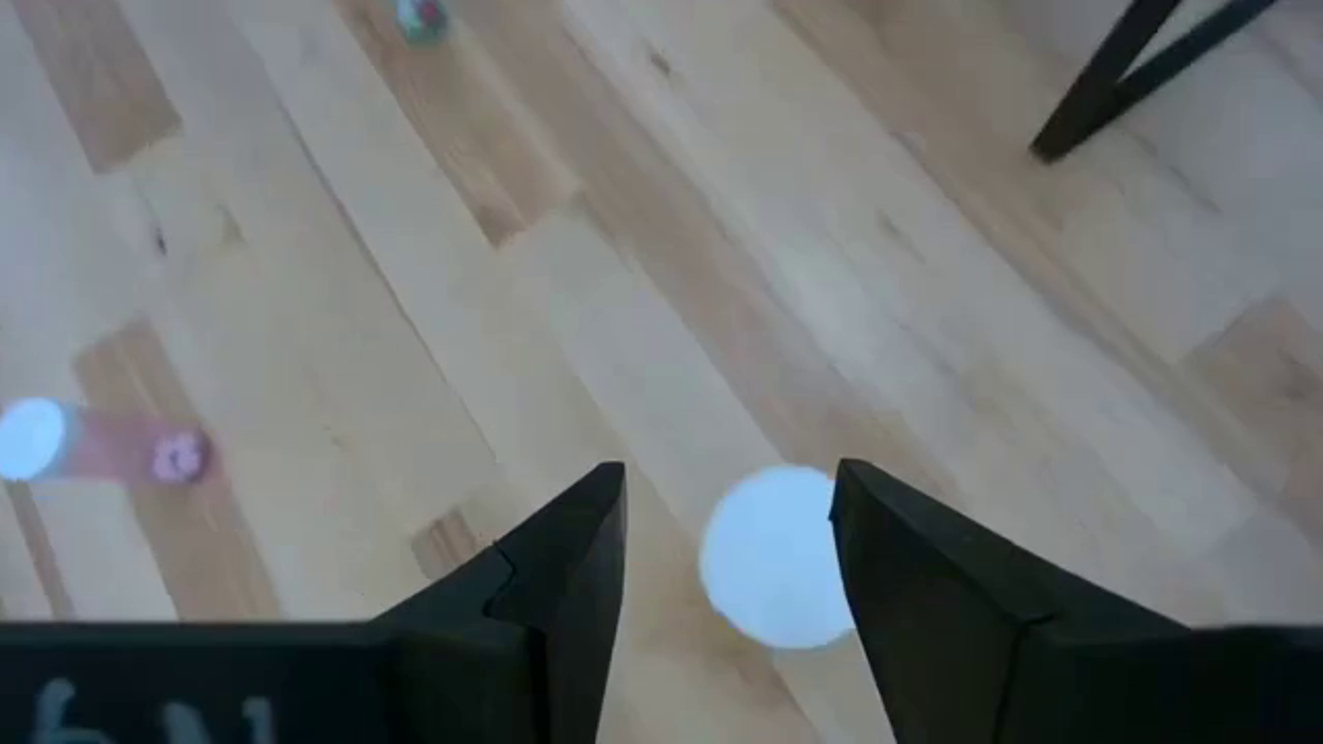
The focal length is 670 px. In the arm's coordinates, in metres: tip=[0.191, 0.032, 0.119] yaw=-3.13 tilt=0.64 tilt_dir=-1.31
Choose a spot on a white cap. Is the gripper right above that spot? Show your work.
White cap: pixel (34, 422)
Going straight down, the gripper lands at: (758, 513)
Offset right in the image: about -0.229 m
Offset up in the image: about 0.030 m
Image right, in the arm's axes = (cos(yaw), sin(yaw)) = (cos(-3.13), sin(-3.13)) = (-1.000, -0.012)
Image up, in the arm's axes = (-sin(yaw), cos(yaw)) = (0.012, -1.000)
Move = offset right * image right + offset up * image up = -0.229 * (-1.000, -0.012) + 0.030 * (0.012, -1.000) = (0.229, -0.027) m
Goal = tip + move = (0.191, 0.032) + (0.229, -0.027) = (0.420, 0.005) m
Length of the move = sqrt(0.229^2 + (-0.027)^2) = 0.231 m
Lined up (within 0.02 m)? 0.231 >= 0.02, so no
